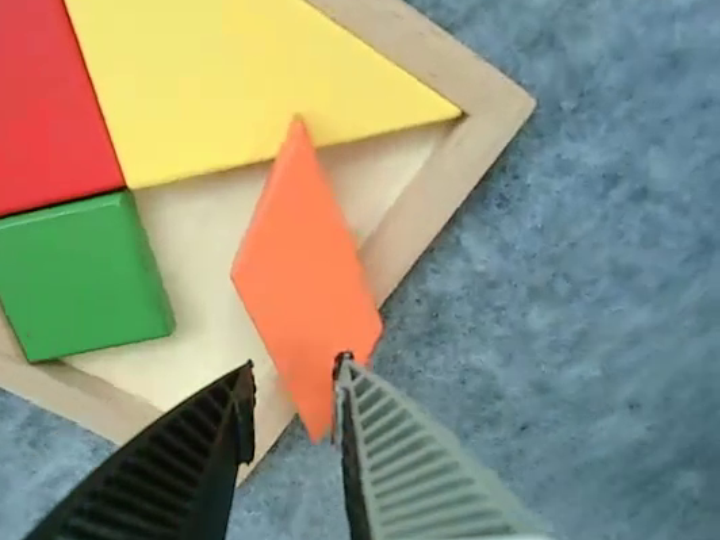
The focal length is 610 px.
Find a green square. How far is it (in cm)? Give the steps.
Pixel: (72, 267)
Endpoints: (54, 207), (88, 349)
Span in the image = √((88 − 54)² + (349 − 207)²) = 146 px
Actual span ≈ 3.5 cm
Depth = focal length × actual span / span in the image = 610 × 3.5 / 146 = 14.6 cm
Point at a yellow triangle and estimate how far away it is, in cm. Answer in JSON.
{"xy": [207, 57], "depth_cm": 11.7}
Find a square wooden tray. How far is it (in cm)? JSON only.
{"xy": [402, 182], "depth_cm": 13.3}
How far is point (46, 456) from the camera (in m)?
0.173
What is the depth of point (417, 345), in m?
0.154
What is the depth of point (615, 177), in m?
0.135
